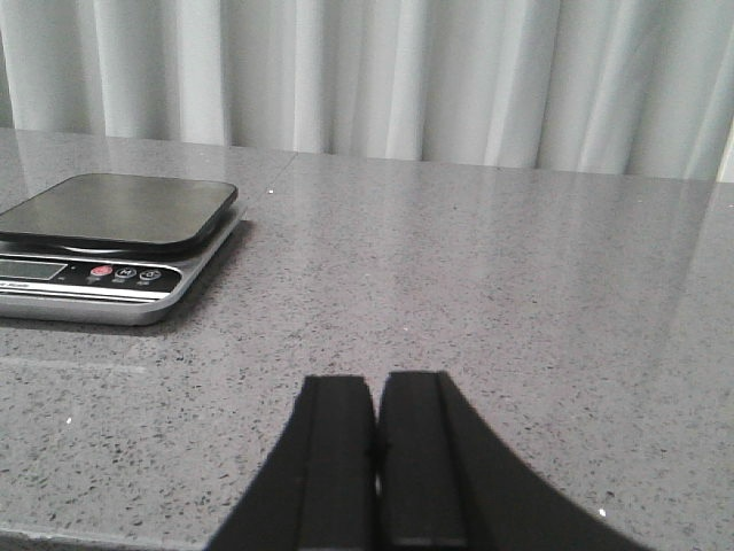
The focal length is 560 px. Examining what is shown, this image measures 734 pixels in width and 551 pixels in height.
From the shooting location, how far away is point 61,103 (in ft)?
2.617

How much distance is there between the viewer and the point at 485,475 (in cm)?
7.4

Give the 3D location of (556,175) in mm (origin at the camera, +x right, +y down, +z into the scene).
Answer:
(257, -116, 753)

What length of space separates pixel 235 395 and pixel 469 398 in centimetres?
11.6

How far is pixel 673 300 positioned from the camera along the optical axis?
41.1cm

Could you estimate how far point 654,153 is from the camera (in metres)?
0.768

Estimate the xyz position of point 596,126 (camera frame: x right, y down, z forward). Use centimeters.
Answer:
(30.9, -17.9, 75.2)

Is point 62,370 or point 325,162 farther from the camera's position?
point 325,162

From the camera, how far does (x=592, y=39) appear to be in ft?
2.357

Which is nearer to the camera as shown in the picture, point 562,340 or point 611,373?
point 611,373

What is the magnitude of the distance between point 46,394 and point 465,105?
2.079 feet

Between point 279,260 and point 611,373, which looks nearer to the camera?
point 611,373

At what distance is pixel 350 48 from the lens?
745 millimetres

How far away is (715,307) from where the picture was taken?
405 mm

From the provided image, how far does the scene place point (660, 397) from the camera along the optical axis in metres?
0.297

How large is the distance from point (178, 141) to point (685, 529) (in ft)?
2.401

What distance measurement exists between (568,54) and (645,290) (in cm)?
42.4

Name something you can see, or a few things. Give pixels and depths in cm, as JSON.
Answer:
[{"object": "scale", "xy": [109, 241], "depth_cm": 35.3}]
